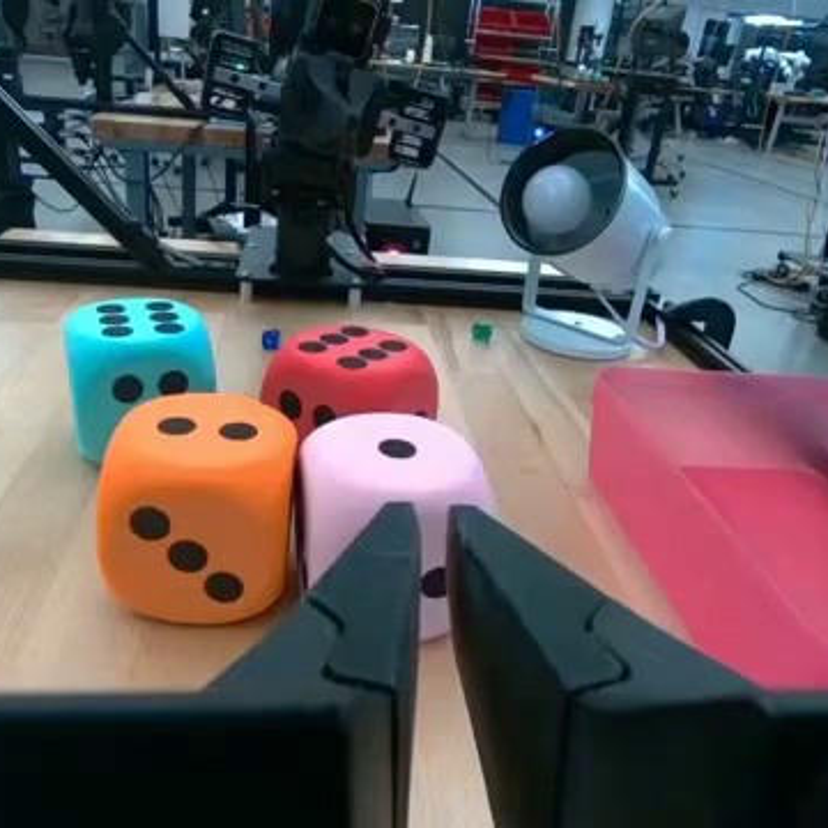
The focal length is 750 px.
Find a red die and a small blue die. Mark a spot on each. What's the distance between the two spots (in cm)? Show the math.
Red die: pixel (350, 369), depth ≈ 40.1 cm
Small blue die: pixel (139, 353), depth ≈ 40.9 cm
Gap across the image ≈ 11.6 cm
Depth gap = 40.9 - 40.1 = 0.8 cm
Total distance = √(gap across the image² + depth gap²) = √(11.6² + 0.8²) = 11.6 cm
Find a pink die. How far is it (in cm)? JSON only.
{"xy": [380, 458], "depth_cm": 31.5}
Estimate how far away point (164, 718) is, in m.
0.035
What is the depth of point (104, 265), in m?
0.725
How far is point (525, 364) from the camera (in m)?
0.645
